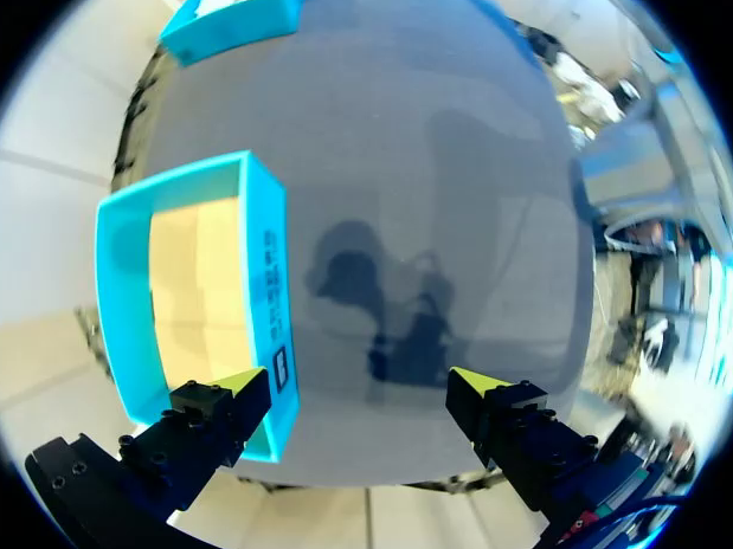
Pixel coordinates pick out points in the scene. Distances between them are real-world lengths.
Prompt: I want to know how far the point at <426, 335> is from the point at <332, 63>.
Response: 52.9 centimetres

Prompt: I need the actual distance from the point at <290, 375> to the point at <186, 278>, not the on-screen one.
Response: 24.4 centimetres

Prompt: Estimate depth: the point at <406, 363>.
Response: 38.0 centimetres

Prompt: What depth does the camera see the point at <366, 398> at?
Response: 38.0 centimetres

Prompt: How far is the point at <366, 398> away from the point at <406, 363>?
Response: 8.9 centimetres

